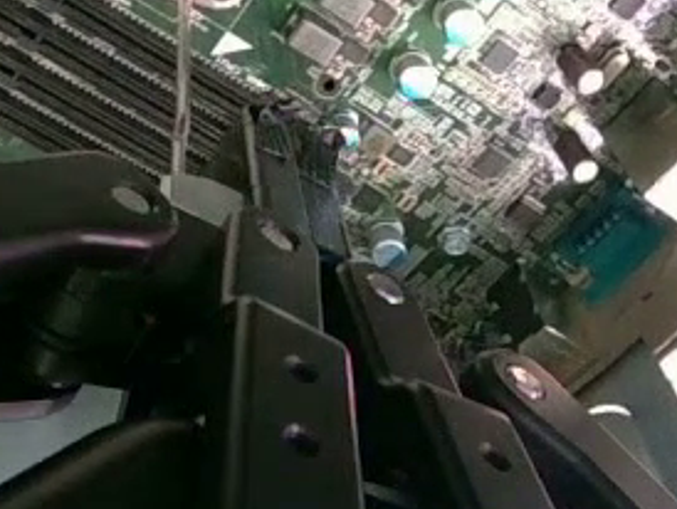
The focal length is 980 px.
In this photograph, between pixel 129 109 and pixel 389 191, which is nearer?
pixel 129 109

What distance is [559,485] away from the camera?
113 mm

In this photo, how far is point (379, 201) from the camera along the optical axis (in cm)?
23.6

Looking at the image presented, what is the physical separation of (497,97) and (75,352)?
5.55 inches

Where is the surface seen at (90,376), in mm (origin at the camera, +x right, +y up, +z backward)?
(-28, -14, -110)

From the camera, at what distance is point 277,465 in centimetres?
8.1

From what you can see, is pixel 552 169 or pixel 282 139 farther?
pixel 552 169

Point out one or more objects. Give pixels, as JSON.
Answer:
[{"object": "thin wire locking lever", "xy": [184, 63]}]

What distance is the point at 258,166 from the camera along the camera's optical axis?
145 millimetres

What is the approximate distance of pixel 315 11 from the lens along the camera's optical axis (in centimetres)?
20.7

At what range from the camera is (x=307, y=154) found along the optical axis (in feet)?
0.511

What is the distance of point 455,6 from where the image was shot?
20.5 cm

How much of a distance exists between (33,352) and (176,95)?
0.113 metres

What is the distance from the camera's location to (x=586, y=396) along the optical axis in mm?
234

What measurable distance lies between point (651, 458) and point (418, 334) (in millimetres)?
105

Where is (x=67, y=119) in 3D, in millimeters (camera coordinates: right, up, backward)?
(-61, 30, -214)

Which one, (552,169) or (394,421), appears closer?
(394,421)

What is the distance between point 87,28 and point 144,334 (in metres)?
0.111
